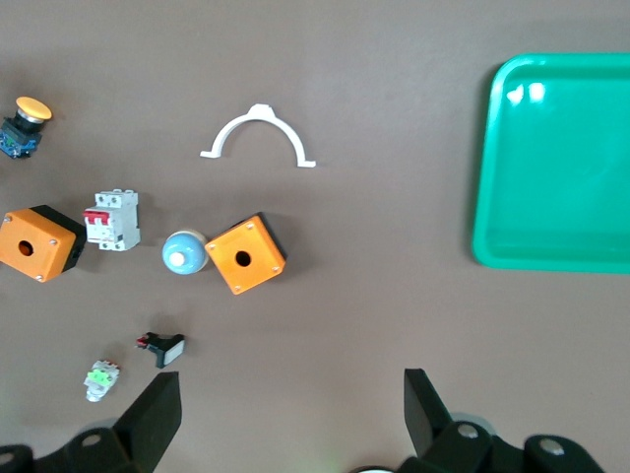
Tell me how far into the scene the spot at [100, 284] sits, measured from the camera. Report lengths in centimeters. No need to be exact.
Around 58 centimeters.
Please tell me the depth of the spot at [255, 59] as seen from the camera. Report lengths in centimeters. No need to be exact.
Around 48 centimeters.
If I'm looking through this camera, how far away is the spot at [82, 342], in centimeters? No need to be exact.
Around 61 centimeters.
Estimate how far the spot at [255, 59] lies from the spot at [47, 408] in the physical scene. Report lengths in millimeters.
Around 671 millimeters.
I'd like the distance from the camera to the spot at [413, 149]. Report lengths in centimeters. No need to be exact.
Around 50 centimeters.
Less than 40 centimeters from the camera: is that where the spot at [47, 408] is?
No.
